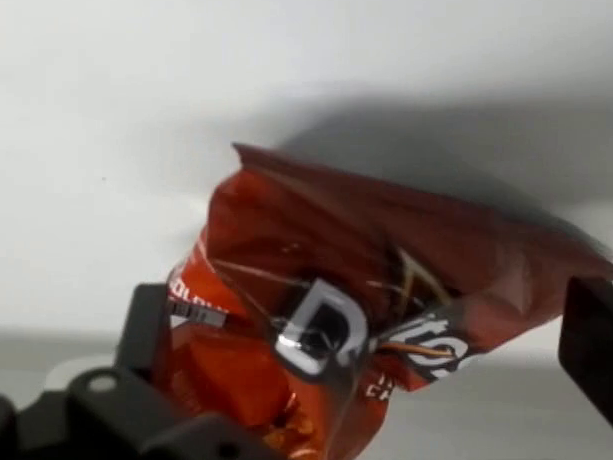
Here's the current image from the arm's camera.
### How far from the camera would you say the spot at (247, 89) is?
17.0 centimeters

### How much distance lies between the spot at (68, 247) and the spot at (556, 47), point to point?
17.6 centimeters

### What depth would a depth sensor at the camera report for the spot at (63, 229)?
24.4 centimeters

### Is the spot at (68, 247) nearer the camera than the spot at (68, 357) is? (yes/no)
Yes

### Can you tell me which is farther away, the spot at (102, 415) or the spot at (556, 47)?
The spot at (556, 47)

